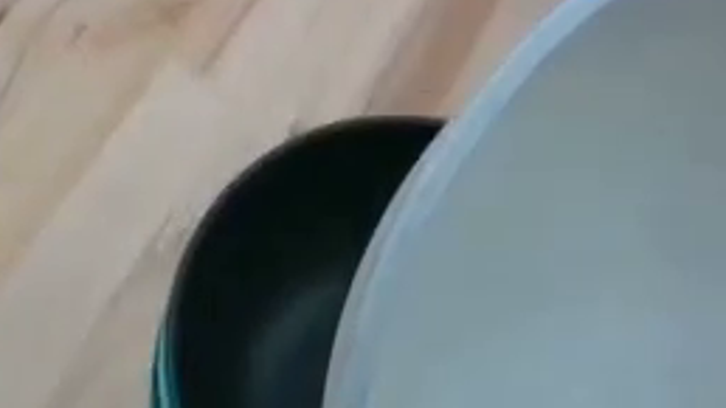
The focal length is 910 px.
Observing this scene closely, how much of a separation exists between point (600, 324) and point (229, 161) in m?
0.321

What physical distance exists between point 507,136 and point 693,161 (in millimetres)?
34

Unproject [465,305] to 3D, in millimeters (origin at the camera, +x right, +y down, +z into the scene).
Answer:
(14, 14, 127)

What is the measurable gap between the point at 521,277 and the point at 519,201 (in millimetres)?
11

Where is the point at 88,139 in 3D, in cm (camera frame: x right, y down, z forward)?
(-13.0, -3.1, 42.5)

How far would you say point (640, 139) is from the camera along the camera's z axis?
0.133m

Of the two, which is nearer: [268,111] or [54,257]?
[54,257]

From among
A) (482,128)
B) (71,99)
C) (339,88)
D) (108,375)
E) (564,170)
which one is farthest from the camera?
(339,88)

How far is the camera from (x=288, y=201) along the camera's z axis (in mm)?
274

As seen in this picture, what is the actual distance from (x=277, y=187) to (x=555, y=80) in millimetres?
158

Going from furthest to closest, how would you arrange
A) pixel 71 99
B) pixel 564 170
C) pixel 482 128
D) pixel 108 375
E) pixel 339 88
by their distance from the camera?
1. pixel 339 88
2. pixel 71 99
3. pixel 108 375
4. pixel 564 170
5. pixel 482 128

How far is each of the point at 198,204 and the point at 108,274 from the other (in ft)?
0.186

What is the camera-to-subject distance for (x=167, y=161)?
0.433 meters

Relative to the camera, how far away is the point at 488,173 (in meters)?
0.123

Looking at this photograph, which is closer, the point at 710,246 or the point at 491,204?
the point at 491,204

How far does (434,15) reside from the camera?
532 mm

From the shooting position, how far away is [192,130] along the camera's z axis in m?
0.446

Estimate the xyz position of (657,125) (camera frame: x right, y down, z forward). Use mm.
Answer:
(40, -10, 133)

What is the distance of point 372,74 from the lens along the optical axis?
1.630ft

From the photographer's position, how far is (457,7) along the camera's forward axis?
53.9 cm

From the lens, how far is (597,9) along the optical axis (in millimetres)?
113

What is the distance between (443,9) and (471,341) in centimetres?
42.6

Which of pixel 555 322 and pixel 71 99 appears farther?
pixel 71 99
